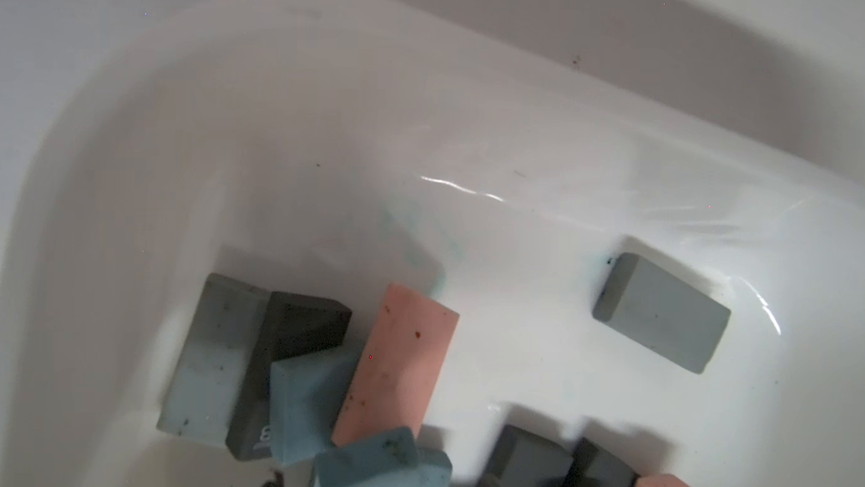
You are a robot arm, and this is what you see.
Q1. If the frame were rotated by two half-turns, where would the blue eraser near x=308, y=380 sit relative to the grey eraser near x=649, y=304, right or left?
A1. left

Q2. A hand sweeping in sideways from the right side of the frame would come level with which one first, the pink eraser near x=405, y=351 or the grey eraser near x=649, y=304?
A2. the grey eraser

